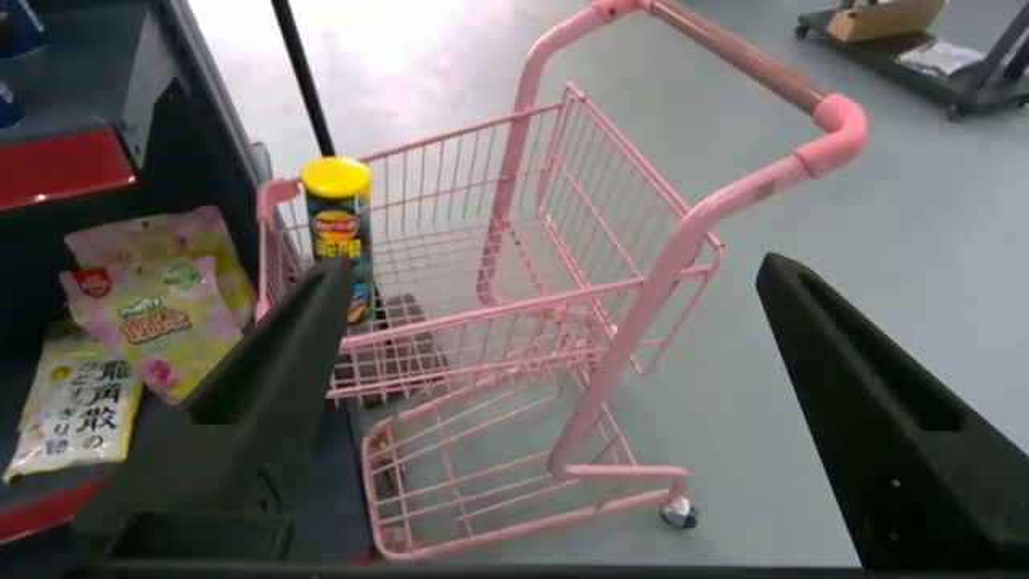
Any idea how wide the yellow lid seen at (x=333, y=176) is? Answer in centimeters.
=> About 6.8 centimeters, judging by the image.
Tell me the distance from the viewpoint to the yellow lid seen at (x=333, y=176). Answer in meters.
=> That's 0.545 meters.
